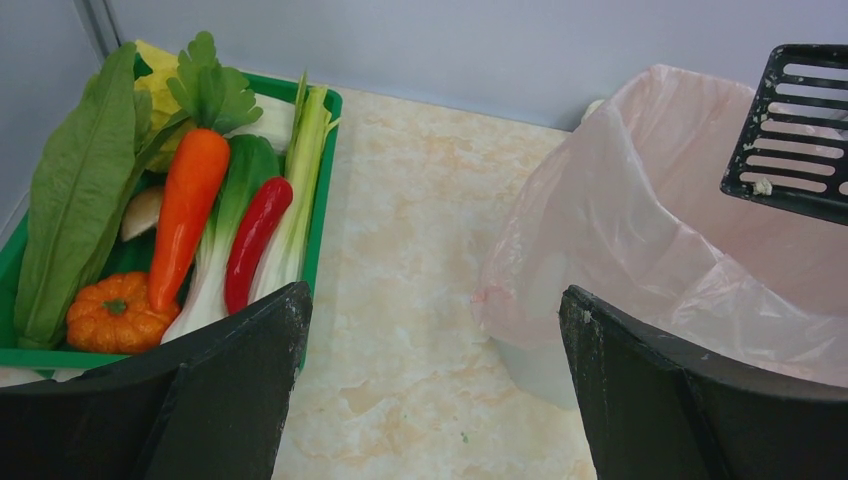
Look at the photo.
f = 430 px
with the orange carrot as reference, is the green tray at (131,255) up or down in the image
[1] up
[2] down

[2]

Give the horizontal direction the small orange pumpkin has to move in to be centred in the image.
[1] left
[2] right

[2]

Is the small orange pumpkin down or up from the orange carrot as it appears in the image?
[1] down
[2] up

[1]

